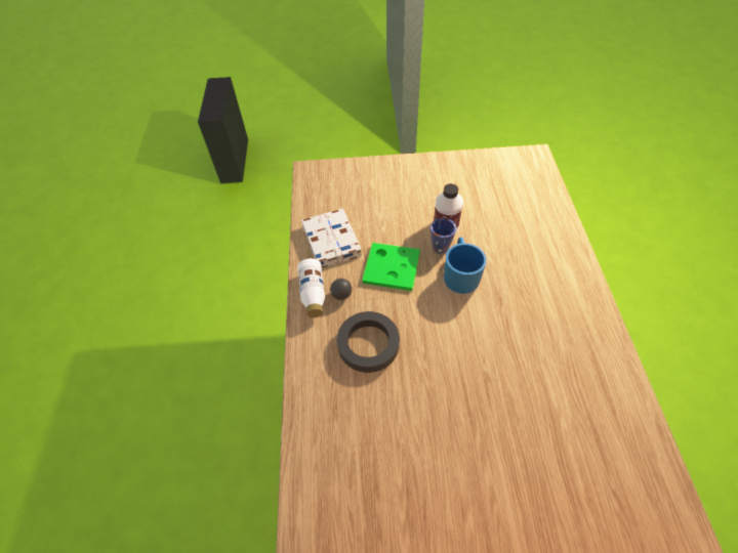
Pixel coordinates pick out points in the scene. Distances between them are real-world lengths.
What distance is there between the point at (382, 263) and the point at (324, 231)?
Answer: Around 14.6 centimetres
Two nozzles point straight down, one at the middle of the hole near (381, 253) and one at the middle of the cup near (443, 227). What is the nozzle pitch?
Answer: Around 12.7 centimetres
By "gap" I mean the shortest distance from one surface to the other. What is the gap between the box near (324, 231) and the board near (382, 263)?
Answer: Around 1.6 centimetres
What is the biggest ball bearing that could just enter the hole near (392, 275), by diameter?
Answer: Around 2.3 centimetres
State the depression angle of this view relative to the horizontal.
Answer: Around 54°
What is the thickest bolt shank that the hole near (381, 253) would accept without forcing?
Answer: Around 2.3 centimetres
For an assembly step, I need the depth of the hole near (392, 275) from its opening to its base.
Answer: Around 0.7 centimetres
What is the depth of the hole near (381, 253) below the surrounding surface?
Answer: Around 0.9 centimetres
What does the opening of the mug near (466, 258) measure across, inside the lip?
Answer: Around 6.8 centimetres
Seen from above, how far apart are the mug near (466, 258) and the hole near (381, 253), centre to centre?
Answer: Around 17.2 centimetres
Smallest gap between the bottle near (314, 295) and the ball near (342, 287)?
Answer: Around 1.2 centimetres
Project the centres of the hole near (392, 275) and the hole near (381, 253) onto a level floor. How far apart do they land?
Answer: Around 6.2 centimetres
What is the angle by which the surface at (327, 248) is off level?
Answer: Around 0°
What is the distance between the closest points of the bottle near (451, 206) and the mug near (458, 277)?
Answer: Around 4.3 centimetres
